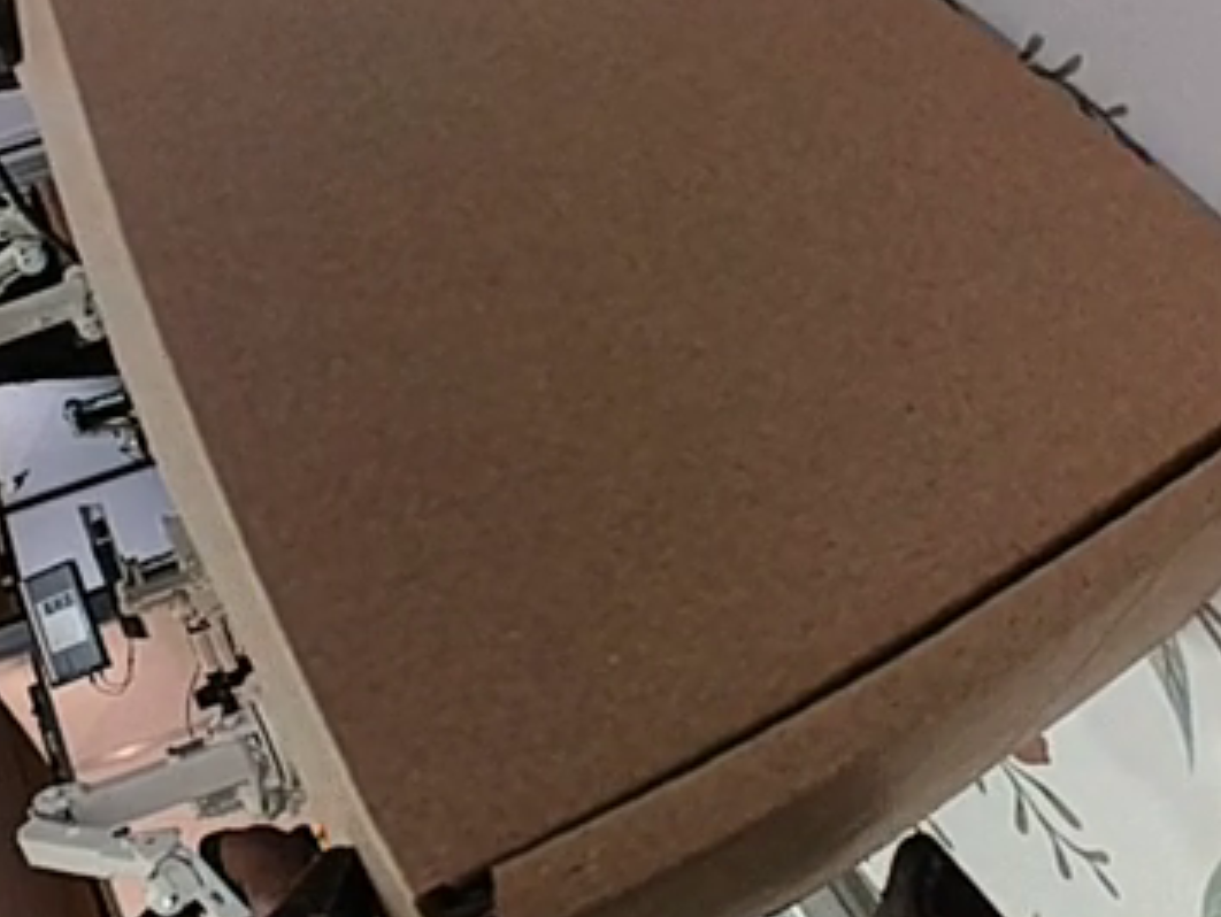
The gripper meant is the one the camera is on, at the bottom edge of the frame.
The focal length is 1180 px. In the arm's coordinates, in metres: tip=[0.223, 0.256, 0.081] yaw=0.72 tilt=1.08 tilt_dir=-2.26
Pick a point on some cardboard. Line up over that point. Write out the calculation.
Cardboard: at (695, 401)
Where the gripper would land: (1039, 665)
Error right in the image ≈ -0.017 m
Error up in the image ≈ 0.039 m
Image right, in the arm's axes = (cos(yaw), sin(yaw)) = (cos(0.72), sin(0.72)) = (0.752, 0.659)
Image up, in the arm's axes = (-sin(yaw), cos(yaw)) = (-0.659, 0.752)
Move = error right × image right + error up × image up = -0.017 × (0.752, 0.659) + 0.039 × (-0.659, 0.752) = (-0.038, 0.018) m
Target = tip + move = (0.223, 0.256) + (-0.038, 0.018) = (0.185, 0.274) m
Length of the move = √((-0.038)² + 0.018²) = 0.042 m
Lined up to begin with (within 0.02 m)? 0.042 ≥ 0.02, so no
